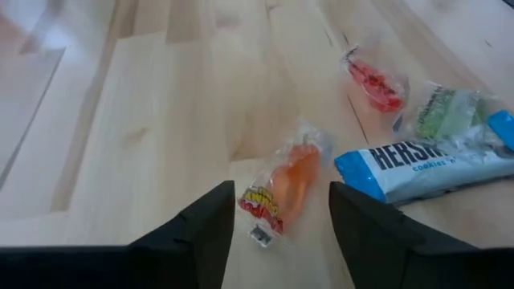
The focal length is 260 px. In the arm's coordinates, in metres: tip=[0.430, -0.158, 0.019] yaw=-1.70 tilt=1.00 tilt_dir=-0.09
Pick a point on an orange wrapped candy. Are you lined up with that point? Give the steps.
Orange wrapped candy: at (280, 186)
Going straight down, the gripper lands at: (283, 202)
Offset right in the image ≈ 0.000 m
Offset up in the image ≈ 0.007 m
Image right, in the arm's axes = (cos(yaw), sin(yaw)) = (cos(-1.70), sin(-1.70)) = (-0.129, -0.992)
Image up, in the arm's axes = (-sin(yaw), cos(yaw)) = (0.992, -0.129)
Move = offset right × image right + offset up × image up = 0.000 × (-0.129, -0.992) + 0.007 × (0.992, -0.129) = (0.007, -0.001) m
Target = tip + move = (0.430, -0.158) + (0.007, -0.001) = (0.437, -0.159) m
Distance to move = √(0.007² + (-0.001)²) = 0.007 m
Lined up (within 0.02 m)? 0.007 < 0.02, so yes
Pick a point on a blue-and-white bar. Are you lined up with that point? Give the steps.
Blue-and-white bar: at (425, 160)
Going straight down, the gripper lands at: (283, 202)
Offset right in the image ≈ 0.069 m
Offset up in the image ≈ 0.018 m
Image right, in the arm's axes = (cos(yaw), sin(yaw)) = (cos(-1.70), sin(-1.70)) = (-0.129, -0.992)
Image up, in the arm's axes = (-sin(yaw), cos(yaw)) = (0.992, -0.129)
Move = offset right × image right + offset up × image up = 0.069 × (-0.129, -0.992) + 0.018 × (0.992, -0.129) = (0.009, -0.071) m
Target = tip + move = (0.430, -0.158) + (0.009, -0.071) = (0.439, -0.229) m
Distance to move = √(0.009² + (-0.071)²) = 0.072 m
Lined up (within 0.02 m)? 0.072 ≥ 0.02, so no
